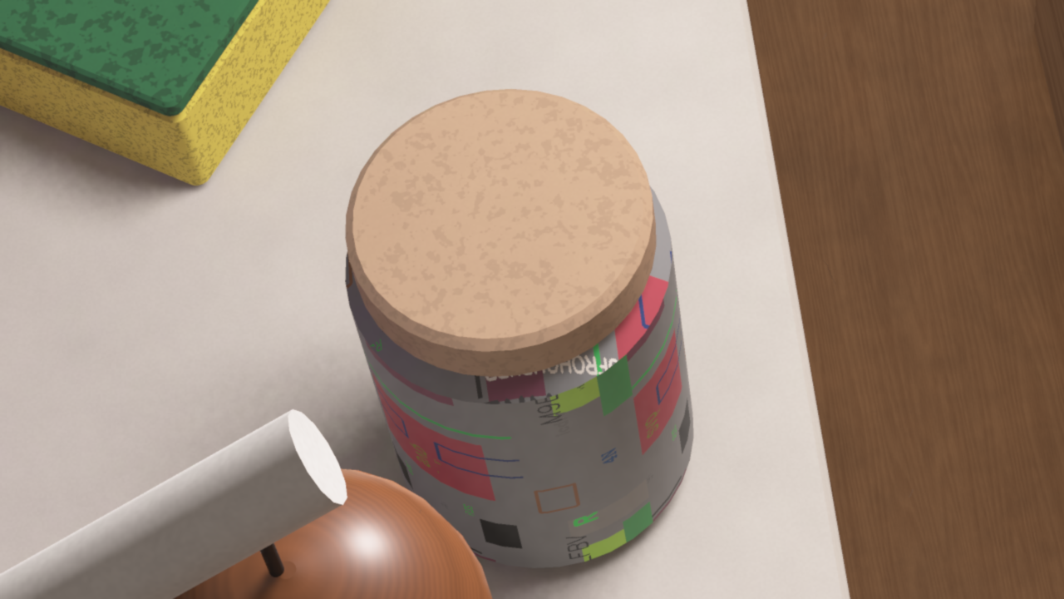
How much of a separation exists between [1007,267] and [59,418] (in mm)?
1169

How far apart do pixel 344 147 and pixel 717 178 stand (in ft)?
0.33

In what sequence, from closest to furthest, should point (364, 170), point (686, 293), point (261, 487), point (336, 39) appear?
point (261, 487) → point (364, 170) → point (686, 293) → point (336, 39)

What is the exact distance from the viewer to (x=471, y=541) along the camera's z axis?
70.2cm

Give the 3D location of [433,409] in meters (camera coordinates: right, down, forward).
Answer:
(-0.022, 0.024, 0.646)

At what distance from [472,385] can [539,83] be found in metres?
0.17

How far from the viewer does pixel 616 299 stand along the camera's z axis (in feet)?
2.05

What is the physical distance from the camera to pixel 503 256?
63.0 centimetres

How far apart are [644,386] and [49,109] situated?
8.37 inches

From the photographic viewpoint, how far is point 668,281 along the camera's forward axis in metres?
0.65

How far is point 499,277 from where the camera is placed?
62.7cm

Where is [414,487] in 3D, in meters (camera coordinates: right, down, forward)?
(-0.028, 0.045, 0.703)

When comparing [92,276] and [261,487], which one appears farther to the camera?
[92,276]

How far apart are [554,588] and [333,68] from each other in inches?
6.67

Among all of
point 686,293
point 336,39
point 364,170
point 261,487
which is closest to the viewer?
point 261,487

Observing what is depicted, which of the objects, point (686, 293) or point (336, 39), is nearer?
point (686, 293)

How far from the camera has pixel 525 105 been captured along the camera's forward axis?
0.65m

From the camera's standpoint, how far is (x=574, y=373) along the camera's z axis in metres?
0.63

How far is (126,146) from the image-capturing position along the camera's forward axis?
778mm

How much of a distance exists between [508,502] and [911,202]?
1.22 metres

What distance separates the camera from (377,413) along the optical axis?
738 mm

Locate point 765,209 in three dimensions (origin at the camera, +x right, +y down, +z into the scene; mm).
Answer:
(60, -23, 757)
